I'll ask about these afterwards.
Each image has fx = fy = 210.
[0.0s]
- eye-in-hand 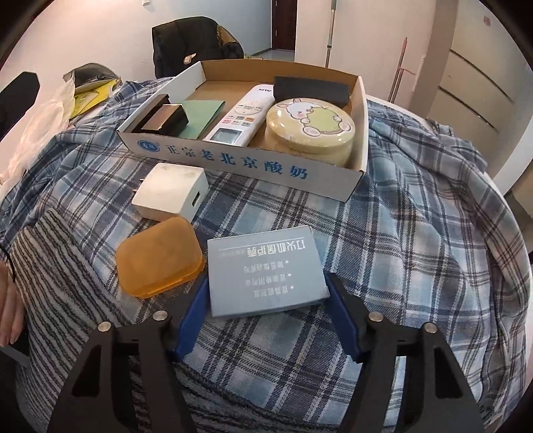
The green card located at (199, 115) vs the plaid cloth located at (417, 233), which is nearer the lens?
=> the plaid cloth
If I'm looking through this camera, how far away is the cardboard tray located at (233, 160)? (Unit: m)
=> 0.153 m
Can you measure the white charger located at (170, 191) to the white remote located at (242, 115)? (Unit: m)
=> 0.112 m
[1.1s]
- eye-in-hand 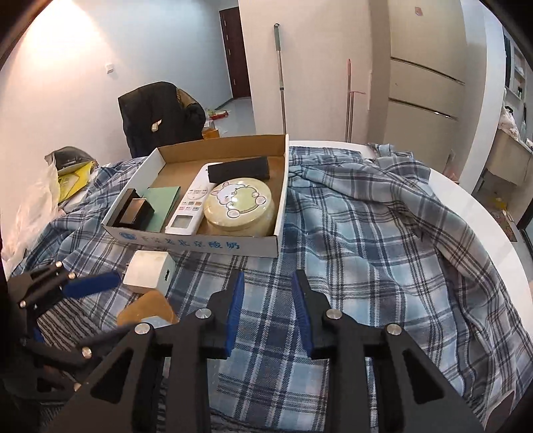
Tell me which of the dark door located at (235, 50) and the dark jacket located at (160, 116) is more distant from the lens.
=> the dark door
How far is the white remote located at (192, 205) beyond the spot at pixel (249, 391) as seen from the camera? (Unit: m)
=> 0.128 m
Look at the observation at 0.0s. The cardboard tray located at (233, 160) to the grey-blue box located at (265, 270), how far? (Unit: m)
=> 0.090 m
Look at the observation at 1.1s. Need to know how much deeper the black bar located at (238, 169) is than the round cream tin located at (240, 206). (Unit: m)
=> 0.033 m
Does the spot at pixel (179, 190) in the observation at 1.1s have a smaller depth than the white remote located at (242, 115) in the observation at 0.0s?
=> no
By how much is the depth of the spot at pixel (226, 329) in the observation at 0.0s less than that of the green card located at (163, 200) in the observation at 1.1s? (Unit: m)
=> 0.161 m
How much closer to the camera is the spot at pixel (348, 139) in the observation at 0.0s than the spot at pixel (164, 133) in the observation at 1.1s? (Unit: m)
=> 1.100 m
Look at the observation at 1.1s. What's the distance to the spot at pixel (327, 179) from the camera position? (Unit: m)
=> 0.276 m
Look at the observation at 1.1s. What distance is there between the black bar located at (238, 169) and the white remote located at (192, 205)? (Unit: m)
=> 0.077 m
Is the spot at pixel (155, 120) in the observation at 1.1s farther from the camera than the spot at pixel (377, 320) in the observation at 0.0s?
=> yes
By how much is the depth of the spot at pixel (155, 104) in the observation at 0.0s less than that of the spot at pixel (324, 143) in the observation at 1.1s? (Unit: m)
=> 0.201 m
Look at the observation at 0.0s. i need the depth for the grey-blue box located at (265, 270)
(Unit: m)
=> 0.108 m
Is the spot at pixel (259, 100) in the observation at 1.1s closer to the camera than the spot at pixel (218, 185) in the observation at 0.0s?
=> no
